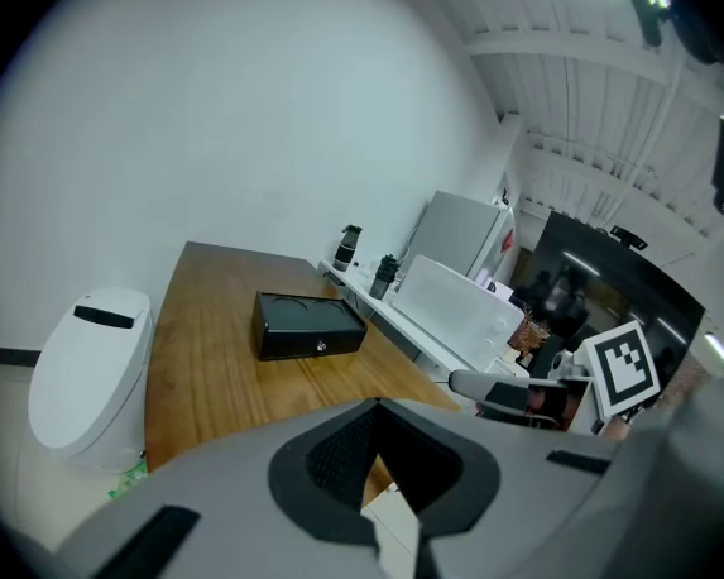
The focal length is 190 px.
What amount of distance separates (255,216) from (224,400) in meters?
0.788

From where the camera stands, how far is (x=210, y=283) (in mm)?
474

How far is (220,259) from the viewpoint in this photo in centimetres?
63.2

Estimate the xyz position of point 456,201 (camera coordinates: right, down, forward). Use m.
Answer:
(0.606, -0.582, 1.114)

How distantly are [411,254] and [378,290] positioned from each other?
2.107 feet

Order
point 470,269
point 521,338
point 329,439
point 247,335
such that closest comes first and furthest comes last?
1. point 329,439
2. point 247,335
3. point 521,338
4. point 470,269

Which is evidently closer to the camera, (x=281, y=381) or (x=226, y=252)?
(x=281, y=381)

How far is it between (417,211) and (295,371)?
53.60 inches

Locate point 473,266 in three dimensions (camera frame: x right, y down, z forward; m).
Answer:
(0.657, -0.147, 1.033)

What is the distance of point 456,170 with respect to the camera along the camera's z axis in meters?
1.353

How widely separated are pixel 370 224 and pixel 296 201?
485mm

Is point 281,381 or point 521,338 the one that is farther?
point 521,338

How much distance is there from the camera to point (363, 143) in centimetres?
87.9

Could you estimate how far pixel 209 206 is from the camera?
644 mm

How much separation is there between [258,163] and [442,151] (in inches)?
48.50

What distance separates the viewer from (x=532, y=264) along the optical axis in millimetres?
939

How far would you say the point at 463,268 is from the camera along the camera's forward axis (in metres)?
1.072

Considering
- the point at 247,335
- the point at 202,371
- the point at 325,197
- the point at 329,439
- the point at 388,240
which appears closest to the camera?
the point at 329,439

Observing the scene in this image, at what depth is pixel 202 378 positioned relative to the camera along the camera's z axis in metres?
0.236

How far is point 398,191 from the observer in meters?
1.164

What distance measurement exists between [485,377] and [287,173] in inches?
38.31

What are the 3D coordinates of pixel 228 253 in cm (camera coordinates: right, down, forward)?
(-55.2, -15.5, 70.7)

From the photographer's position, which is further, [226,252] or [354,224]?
[354,224]
